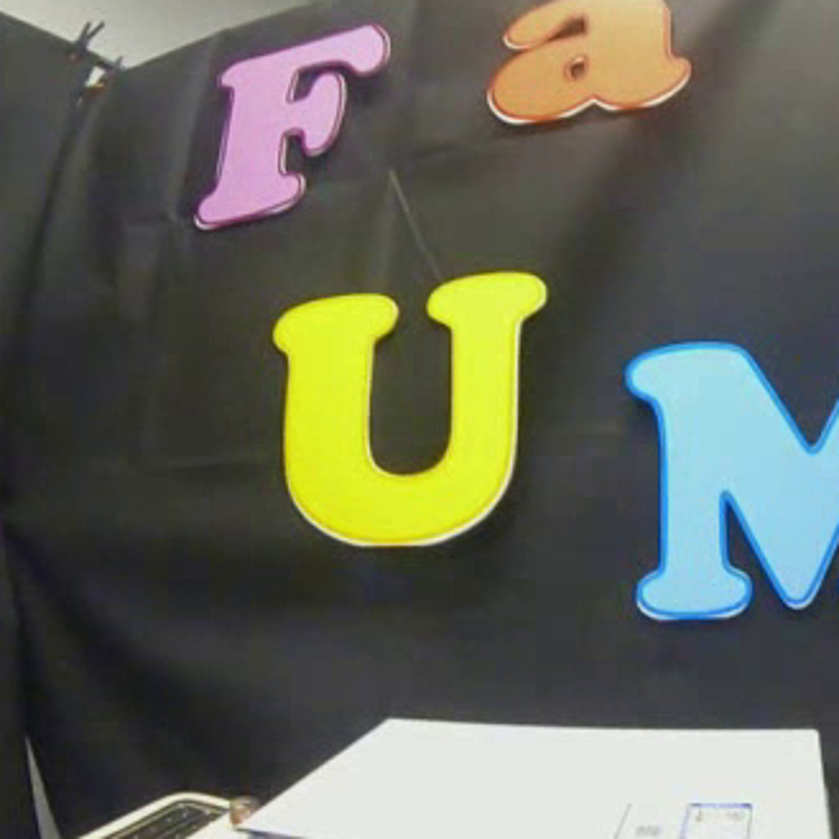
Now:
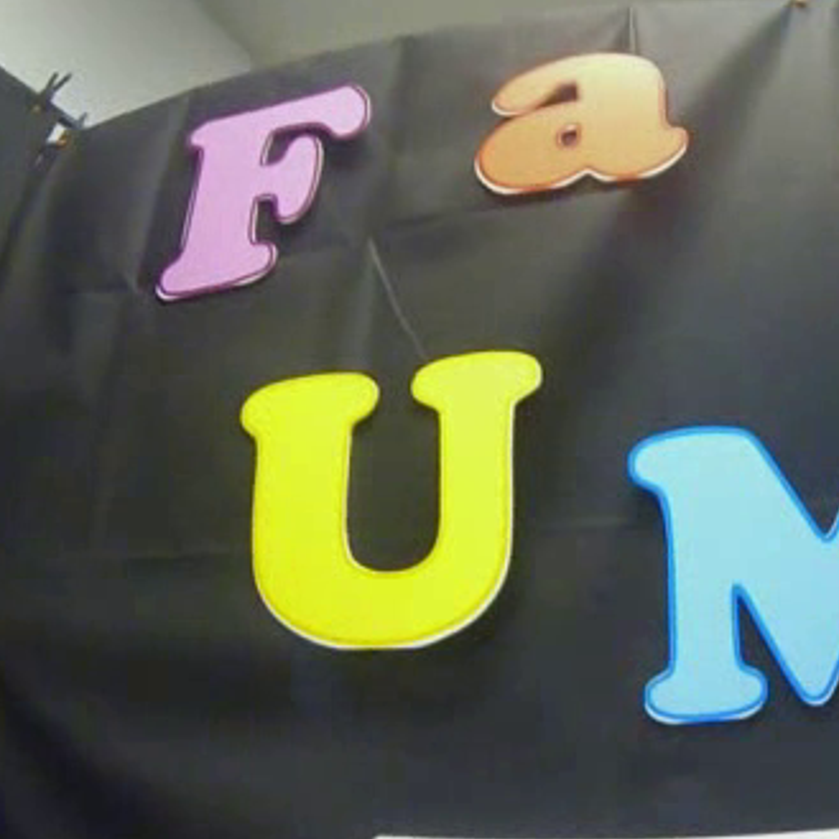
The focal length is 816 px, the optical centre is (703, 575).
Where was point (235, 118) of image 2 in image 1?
[263, 58]
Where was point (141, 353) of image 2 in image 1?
[182, 277]
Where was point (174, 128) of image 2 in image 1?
[206, 69]
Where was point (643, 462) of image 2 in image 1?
[641, 376]
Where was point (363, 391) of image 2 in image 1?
[383, 310]
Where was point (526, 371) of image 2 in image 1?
[533, 290]
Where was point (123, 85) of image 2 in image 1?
[161, 27]
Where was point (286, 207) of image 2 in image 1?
[313, 141]
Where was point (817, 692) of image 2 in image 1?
[799, 596]
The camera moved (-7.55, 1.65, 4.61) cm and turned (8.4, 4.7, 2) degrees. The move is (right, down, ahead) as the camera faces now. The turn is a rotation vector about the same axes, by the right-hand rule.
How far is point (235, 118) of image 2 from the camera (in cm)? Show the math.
Match in image 1: (263, 58)
Lens distortion: too large to triangulate
Estimated depth ≈ 73.4 cm
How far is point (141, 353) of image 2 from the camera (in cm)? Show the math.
Match in image 1: (182, 277)
Lens distortion: too large to triangulate
Estimated depth ≈ 71.0 cm
